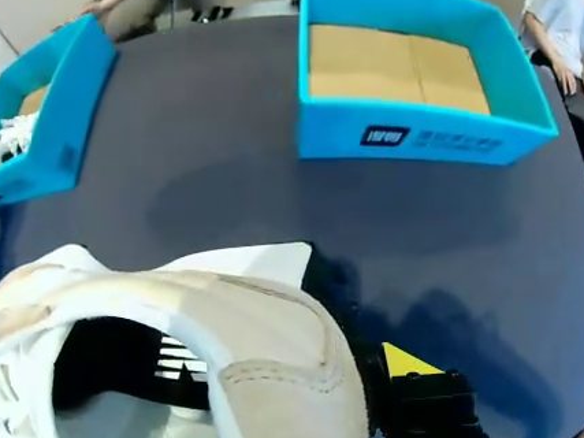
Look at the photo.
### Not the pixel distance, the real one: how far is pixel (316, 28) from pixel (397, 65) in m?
0.170 meters

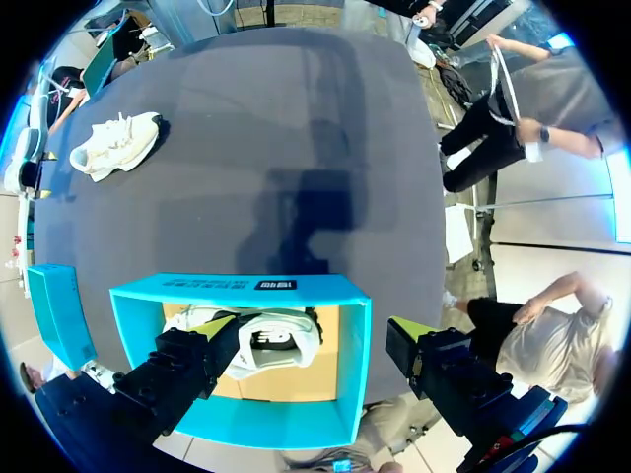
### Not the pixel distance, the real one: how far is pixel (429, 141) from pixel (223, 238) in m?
0.469 meters

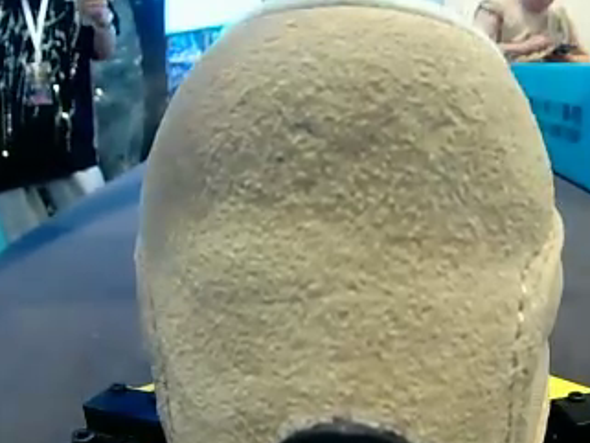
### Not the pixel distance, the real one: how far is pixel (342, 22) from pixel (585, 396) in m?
0.096 meters

